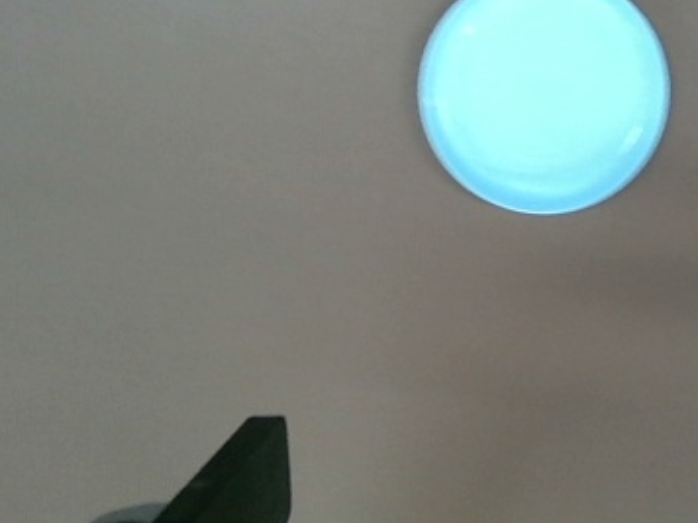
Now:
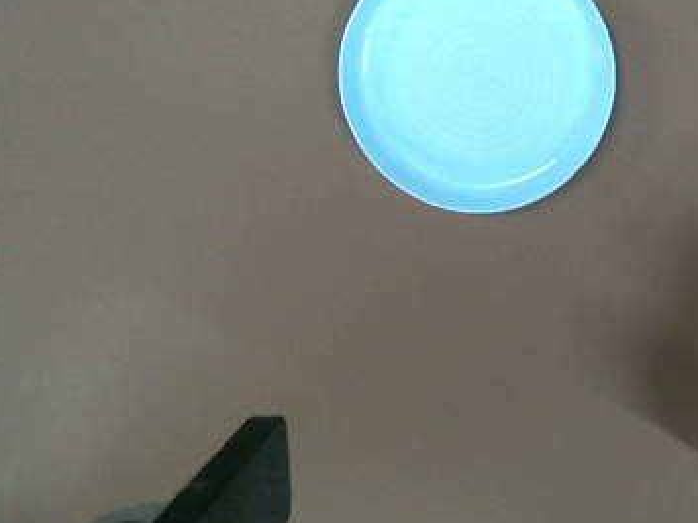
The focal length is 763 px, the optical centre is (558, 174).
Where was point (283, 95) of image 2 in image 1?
[390, 179]
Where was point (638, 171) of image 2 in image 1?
out of view
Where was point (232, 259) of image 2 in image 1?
[406, 334]
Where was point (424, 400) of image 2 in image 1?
[613, 383]
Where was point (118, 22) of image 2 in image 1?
[234, 179]
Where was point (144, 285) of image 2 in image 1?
[343, 387]
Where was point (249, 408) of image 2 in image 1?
[472, 454]
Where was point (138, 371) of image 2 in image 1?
[368, 462]
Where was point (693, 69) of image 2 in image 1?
out of view
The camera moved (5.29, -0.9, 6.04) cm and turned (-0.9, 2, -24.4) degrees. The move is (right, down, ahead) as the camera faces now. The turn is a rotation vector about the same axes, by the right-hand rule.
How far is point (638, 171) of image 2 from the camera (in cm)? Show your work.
In image 1: out of view, so can't triangulate
Depth ≈ 55.1 cm
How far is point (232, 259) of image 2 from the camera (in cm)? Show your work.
In image 1: (406, 334)
Lens distortion: small
Corrected for the turn = (406, 334) rotated by (0.9, -2, 24.4) degrees = (329, 240)
Disparity in x = 329 − 232 = 97 px
Pixels from centre = 329 − 558 = -229 px
Depth = (focal length × move right − pixels from centre × move ahead) ÷ disparity = (763 × 5.29 − (-229) × 6.04) ÷ 97 = (4036.27 − (-1383.16)) ÷ 97 = 5419.43 ÷ 97 = 55.9 cm
